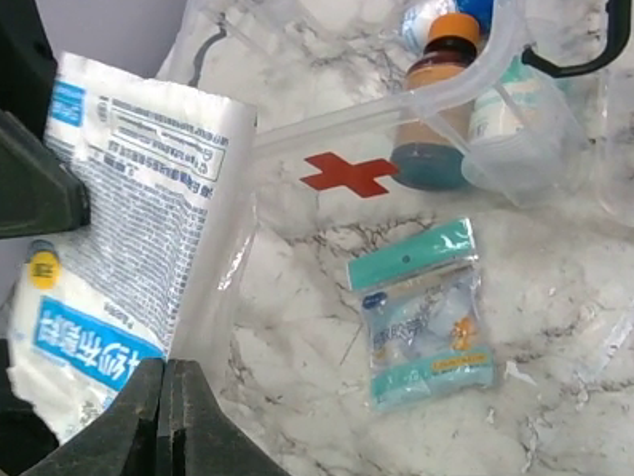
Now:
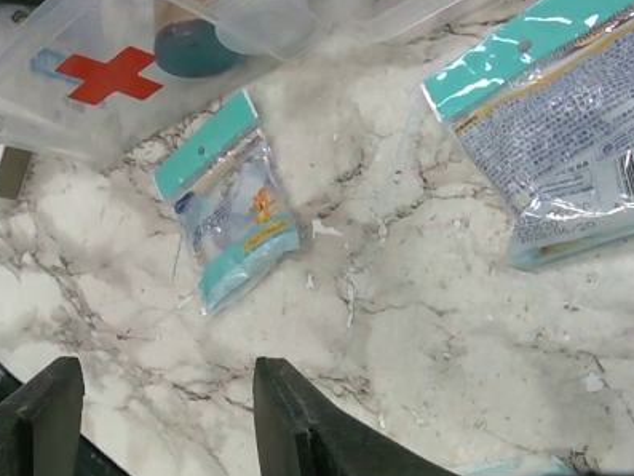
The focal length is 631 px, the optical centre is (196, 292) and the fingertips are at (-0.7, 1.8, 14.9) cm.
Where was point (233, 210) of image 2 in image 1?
[430, 327]
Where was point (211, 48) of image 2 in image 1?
[444, 170]
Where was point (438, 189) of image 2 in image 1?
out of view
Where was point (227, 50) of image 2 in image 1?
[463, 179]
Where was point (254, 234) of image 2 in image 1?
[448, 358]
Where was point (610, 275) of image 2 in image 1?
out of view
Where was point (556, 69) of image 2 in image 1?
out of view
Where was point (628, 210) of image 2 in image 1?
out of view
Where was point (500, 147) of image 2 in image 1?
out of view
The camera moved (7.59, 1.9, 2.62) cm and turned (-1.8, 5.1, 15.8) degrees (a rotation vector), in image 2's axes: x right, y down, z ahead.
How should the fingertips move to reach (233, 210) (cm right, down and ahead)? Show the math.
Same point in image 1: (430, 327)
Lens distortion: small
Corrected for the turn = (430, 327) rotated by (1.8, -5.1, -15.8) degrees = (367, 251)
Shift in x = 367 - 233 = 134 px
Pixels from centre = 367 - 196 = 171 px
Depth = (focal length * move right - pixels from centre * move ahead) / shift = (631 * 7.59 - 171 * 2.62) / 134 = (4789.29 - 448.02) / 134 = 4341.27 / 134 = 32.4 cm
Right of the camera = (x - centre x) * depth / focal length = (233 - 196) * 32.4 / 631 = 1.9 cm
Down from the camera = (y - centre y) * depth / focal length = (210 - 292) * 32.4 / 631 = -4.2 cm
Offset = (right, down, depth) - fingertips = (1.9, -4.2, 32.4) - (-0.7, 1.8, 14.9) = (2.6, -6.0, 17.5) cm
Between the fingers? no
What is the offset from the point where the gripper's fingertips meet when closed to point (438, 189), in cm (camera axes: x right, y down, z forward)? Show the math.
Same point in image 1: out of view, so can't triangulate
Estimated depth ≈ 26.2 cm
Right of the camera = (x - centre x) * depth / focal length = (438 - 196) * 26.2 / 631 = 10.0 cm
Down from the camera = (y - centre y) * depth / focal length = (189 - 292) * 26.2 / 631 = -4.3 cm
Offset = (right, down, depth) - fingertips = (10.0, -4.3, 26.2) - (-0.7, 1.8, 14.9) = (10.7, -6.1, 11.3) cm
Between the fingers? no
